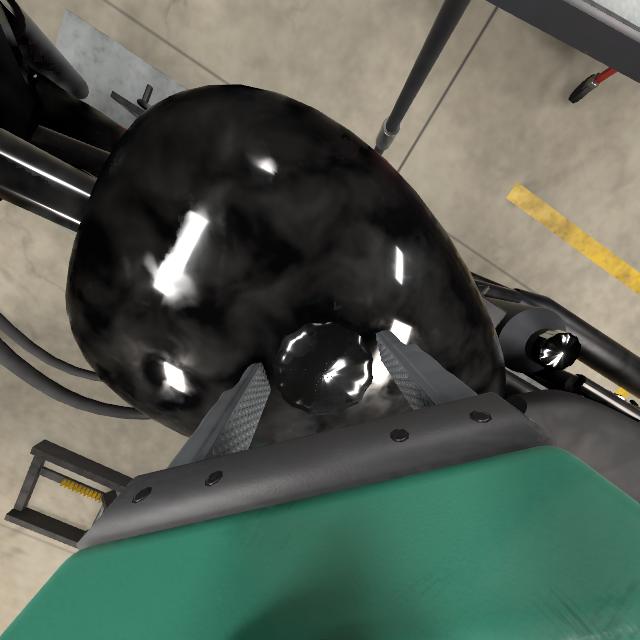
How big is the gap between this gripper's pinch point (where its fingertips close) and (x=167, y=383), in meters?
0.131

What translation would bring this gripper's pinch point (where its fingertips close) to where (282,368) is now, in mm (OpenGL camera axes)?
(-27, -1, 18)

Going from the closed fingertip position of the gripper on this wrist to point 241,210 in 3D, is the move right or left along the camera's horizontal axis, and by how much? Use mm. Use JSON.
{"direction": "left", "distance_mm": 56}

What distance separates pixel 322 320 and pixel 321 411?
6.6 cm

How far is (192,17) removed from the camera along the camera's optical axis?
98.4 centimetres

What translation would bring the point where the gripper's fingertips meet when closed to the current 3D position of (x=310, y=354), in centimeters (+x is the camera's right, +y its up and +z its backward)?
(-0.8, 0.9, 2.0)

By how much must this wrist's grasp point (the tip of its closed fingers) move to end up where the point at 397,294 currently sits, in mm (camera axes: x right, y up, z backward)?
(60, 52, -9)

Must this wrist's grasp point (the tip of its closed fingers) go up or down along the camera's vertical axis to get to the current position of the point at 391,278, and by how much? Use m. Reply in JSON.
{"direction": "up", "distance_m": 0.064}

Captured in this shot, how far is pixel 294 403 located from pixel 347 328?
6.6 cm

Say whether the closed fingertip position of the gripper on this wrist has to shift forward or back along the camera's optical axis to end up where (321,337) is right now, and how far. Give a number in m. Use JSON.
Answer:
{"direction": "back", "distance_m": 0.023}

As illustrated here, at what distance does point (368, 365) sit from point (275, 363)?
0.064m

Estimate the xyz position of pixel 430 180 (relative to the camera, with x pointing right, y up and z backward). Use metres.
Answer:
(0.512, 0.647, -1.122)

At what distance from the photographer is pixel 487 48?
1011mm

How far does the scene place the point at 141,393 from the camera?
0.211 meters

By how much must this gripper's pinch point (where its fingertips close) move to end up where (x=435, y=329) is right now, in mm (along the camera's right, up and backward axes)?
(100, 23, -30)

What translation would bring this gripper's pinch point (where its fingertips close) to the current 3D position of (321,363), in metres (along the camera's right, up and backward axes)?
(0.000, 0.002, 0.019)

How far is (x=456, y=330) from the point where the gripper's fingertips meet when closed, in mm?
134

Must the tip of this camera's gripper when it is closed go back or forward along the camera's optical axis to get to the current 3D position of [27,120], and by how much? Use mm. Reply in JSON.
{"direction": "forward", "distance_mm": 94}

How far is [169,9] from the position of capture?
97.8 centimetres

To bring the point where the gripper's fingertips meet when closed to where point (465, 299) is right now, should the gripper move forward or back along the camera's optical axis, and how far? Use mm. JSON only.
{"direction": "forward", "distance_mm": 44}
